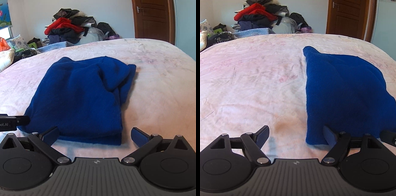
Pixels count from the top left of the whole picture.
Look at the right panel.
Is the camera more than 0.4 metres away from the dark blue knitted garment at (346, 96)? Return a boolean.
Answer: False
whats closer to the camera the wooden door at (347, 18) or the pink bedspread at (244, 84)
Answer: The pink bedspread.
How far away does the spot at pixel (298, 55) sit from the point where this was shot?
Answer: 0.361 metres.
Can you tell how far the spot at pixel (283, 51) is from the camera?
Answer: 0.384 metres.
